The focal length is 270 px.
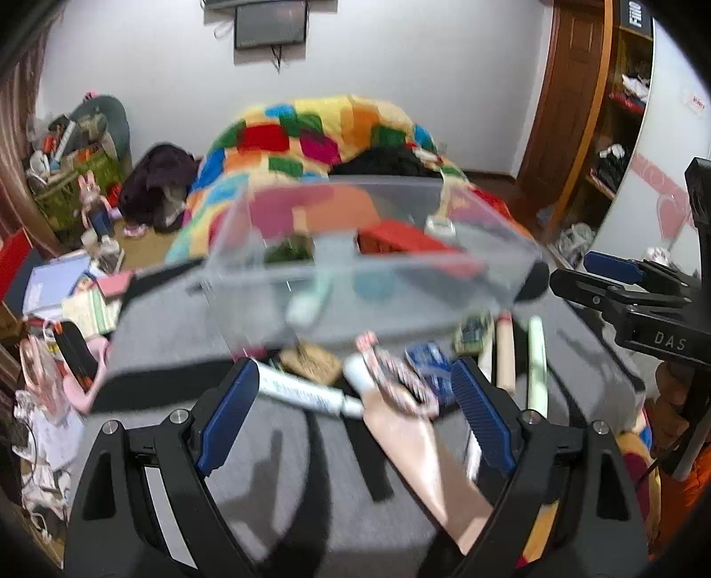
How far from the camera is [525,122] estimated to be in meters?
1.765

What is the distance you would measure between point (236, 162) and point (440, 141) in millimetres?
1717

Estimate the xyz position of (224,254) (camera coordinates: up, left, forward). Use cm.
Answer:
(2.3, 9.2, 17.5)

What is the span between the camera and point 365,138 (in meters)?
0.817

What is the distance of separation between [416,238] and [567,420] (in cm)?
22.6

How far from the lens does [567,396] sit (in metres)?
0.165

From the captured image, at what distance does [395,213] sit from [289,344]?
0.657 ft

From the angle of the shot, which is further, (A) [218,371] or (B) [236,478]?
(A) [218,371]

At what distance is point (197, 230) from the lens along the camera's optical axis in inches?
17.25

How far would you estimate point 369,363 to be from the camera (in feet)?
0.555

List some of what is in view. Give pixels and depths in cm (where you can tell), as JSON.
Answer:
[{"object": "pink patterned tube", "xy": [396, 374]}, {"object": "gray cloth", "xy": [276, 454], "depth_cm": 13.7}, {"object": "white tube", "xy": [307, 391], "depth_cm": 15.7}, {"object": "blue packet", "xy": [429, 363], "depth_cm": 18.6}]

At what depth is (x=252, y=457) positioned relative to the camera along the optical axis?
133 millimetres

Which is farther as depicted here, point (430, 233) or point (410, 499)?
point (430, 233)

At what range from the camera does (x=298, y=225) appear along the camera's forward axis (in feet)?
0.989

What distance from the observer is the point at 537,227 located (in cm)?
162.5

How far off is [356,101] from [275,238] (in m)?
0.747

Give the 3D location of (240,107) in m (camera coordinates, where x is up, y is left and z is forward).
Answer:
(1.076, 0.695, 1.271)

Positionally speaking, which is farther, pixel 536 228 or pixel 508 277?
pixel 536 228
